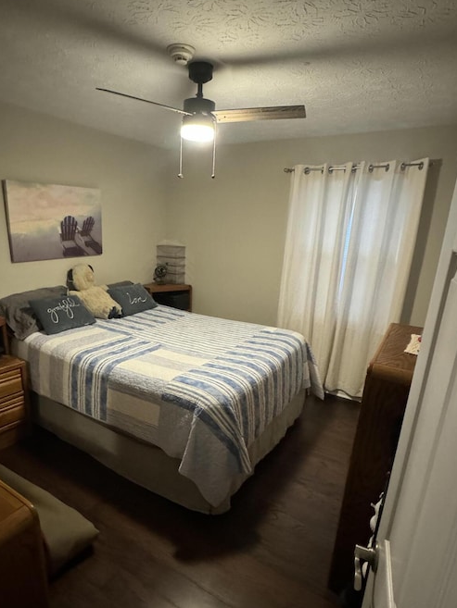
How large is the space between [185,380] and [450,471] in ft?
5.33

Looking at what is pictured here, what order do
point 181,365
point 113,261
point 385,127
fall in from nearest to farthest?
1. point 181,365
2. point 385,127
3. point 113,261

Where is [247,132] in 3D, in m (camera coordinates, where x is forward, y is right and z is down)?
(3.40, 0.16, -1.57)

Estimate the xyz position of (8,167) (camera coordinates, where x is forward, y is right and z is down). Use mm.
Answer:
(2755, -1756, -1084)

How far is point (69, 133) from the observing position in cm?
317

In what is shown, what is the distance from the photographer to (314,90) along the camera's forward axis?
2.34 metres

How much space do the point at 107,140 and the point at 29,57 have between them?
5.26 ft

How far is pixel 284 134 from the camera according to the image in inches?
135

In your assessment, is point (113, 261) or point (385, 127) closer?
point (385, 127)

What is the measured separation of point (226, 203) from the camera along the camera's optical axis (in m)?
4.00

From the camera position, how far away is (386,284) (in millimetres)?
3251

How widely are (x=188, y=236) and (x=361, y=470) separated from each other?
134 inches

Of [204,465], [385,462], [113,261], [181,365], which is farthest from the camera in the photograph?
[113,261]

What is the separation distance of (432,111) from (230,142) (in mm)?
1826

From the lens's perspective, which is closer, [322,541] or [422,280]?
[322,541]

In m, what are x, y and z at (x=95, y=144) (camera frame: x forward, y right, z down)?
(3.42, -1.29, -1.53)

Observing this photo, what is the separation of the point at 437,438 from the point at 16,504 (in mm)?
1082

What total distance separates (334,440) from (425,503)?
7.97ft

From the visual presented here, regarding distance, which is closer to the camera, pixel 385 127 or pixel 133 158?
pixel 385 127

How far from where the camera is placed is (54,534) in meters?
1.51

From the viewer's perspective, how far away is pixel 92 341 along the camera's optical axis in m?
2.55

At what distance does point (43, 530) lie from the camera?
151 centimetres

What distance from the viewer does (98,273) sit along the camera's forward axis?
366cm
